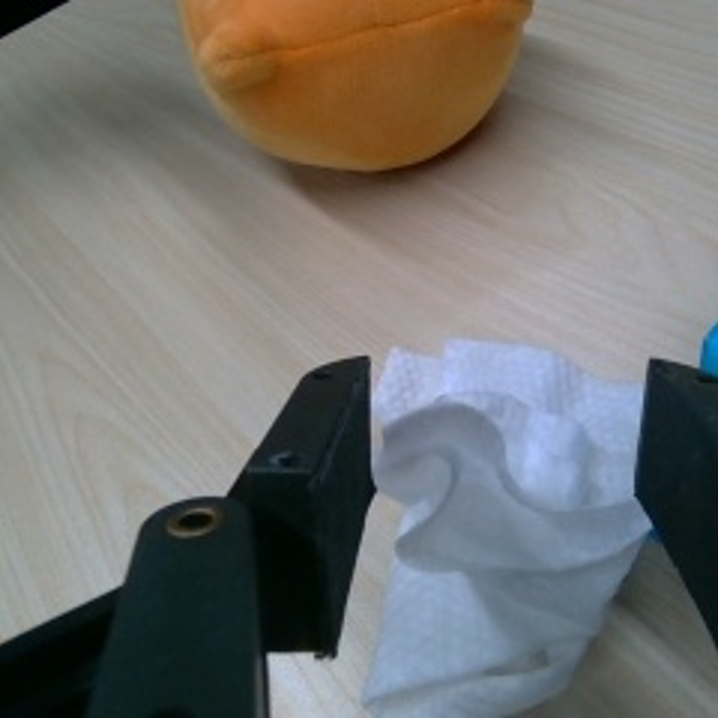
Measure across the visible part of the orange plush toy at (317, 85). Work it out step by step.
Real span: about 10.6 cm
Opposite edges: (201, 85), (504, 85)
Apparent span = 504 - 201 = 303 px
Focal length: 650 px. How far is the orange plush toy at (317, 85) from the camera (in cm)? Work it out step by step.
Depth = focal length * real span / apparent span = 650 * 10.6 / 303 = 22.7 cm
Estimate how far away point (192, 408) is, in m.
0.219
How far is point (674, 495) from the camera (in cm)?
8.9
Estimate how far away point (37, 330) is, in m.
0.263
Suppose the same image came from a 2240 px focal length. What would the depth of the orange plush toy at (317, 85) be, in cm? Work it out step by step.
Depth = focal length * real span / apparent span = 2240 * 10.6 / 303 = 78.4 cm
